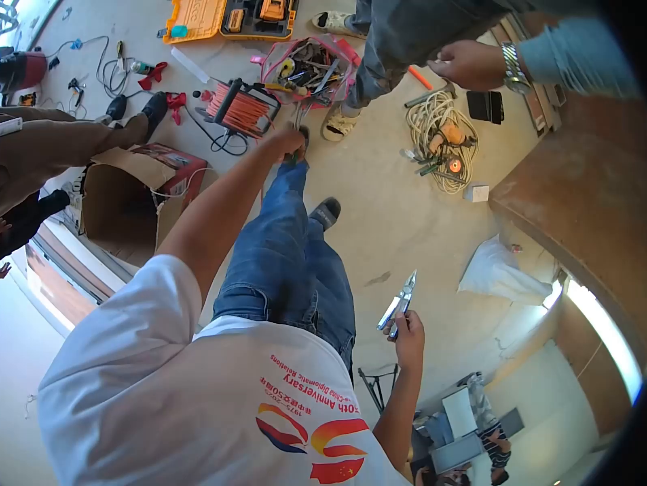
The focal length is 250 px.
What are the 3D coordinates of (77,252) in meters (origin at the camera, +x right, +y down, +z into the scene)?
(-1.562, 0.075, 1.013)

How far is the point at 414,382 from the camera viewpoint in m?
0.409

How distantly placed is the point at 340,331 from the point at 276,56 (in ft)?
3.108

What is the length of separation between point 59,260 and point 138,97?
1.337 metres

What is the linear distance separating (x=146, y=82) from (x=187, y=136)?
1.246 feet

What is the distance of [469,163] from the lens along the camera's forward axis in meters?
1.138

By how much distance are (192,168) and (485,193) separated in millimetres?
1479

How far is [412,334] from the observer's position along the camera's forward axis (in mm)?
450

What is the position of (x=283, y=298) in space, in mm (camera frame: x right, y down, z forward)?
(-77, 108, 477)

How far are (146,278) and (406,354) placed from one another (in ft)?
1.481

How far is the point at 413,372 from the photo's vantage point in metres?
0.416

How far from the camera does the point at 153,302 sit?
0.571ft

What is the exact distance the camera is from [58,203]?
0.848m

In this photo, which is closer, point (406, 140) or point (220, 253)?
point (220, 253)

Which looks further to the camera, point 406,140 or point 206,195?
point 406,140

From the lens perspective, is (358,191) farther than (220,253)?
Yes

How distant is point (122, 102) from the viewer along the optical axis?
0.784m

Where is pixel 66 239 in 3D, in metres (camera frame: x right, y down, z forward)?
(-1.665, -0.014, 0.972)

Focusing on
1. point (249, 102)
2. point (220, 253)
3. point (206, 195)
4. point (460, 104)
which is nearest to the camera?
point (206, 195)

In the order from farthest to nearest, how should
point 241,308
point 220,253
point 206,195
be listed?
1. point 241,308
2. point 220,253
3. point 206,195

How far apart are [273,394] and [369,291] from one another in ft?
4.350

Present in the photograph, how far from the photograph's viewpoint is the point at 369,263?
4.744 ft

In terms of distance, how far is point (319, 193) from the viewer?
1185mm
